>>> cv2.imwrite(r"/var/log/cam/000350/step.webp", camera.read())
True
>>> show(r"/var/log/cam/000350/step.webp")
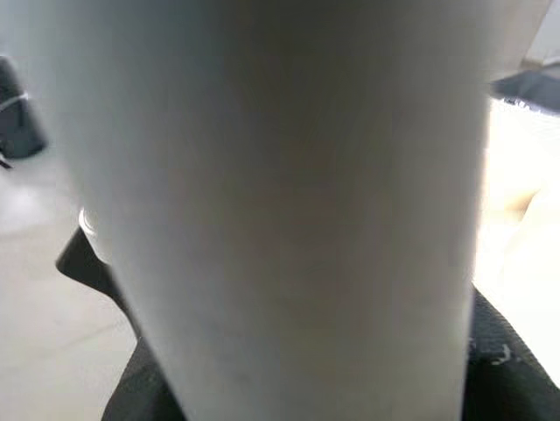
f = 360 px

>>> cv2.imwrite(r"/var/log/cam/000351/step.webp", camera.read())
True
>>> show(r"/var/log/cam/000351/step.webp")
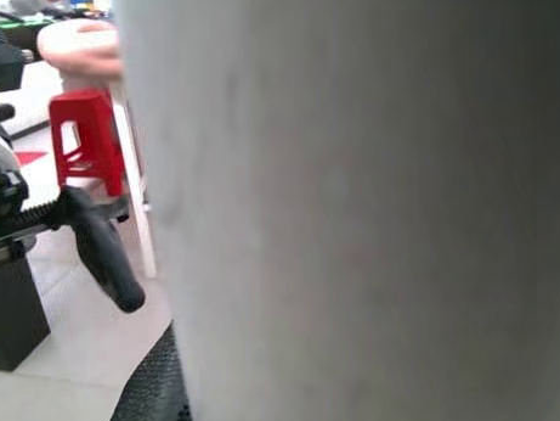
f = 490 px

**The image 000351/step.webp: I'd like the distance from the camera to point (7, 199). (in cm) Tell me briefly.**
Point (7, 199) lies at roughly 25.5cm from the camera.

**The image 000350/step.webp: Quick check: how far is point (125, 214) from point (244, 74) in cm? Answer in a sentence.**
The direct distance between point (125, 214) and point (244, 74) works out to 3.3cm.

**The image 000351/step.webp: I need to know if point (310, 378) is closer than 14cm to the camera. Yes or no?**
yes

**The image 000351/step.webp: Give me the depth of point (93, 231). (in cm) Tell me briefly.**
The scene depth at point (93, 231) is 24.5cm.

